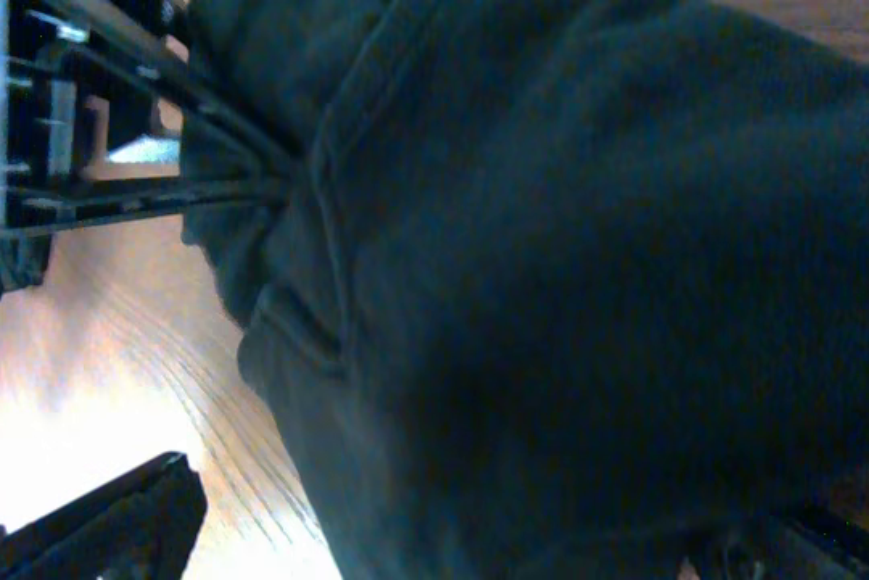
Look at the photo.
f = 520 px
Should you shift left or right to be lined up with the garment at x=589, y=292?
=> Right.
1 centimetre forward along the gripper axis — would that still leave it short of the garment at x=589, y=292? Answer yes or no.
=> Yes.
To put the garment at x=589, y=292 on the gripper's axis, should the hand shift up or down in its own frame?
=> Up.
